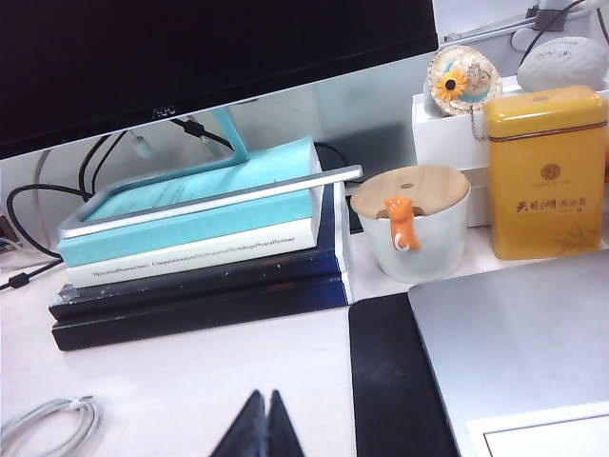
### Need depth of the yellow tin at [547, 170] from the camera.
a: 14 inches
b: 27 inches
a: 14 inches

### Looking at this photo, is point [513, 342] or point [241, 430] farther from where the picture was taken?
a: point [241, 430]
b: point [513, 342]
b: point [513, 342]

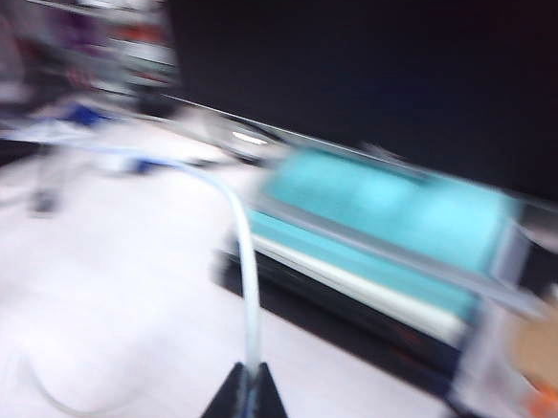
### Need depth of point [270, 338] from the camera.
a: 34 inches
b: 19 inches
b: 19 inches

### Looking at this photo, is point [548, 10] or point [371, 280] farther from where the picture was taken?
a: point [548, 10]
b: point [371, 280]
b: point [371, 280]

